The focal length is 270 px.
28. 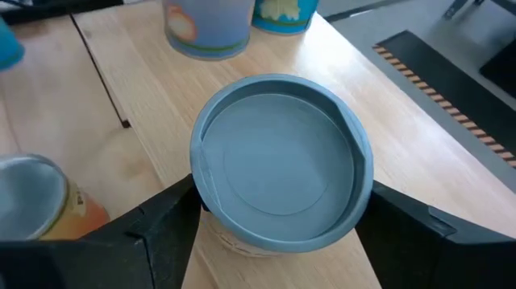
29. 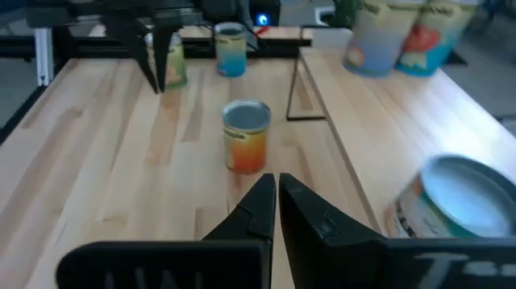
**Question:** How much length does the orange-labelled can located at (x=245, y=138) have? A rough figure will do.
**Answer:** Around 11 cm long.

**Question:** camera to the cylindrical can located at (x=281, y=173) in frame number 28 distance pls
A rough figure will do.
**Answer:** Its depth is about 10 cm.

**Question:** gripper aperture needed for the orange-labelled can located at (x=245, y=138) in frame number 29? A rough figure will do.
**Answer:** Close to 6 cm.

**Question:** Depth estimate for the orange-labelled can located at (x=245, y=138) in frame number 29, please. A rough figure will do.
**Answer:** Roughly 35 cm.

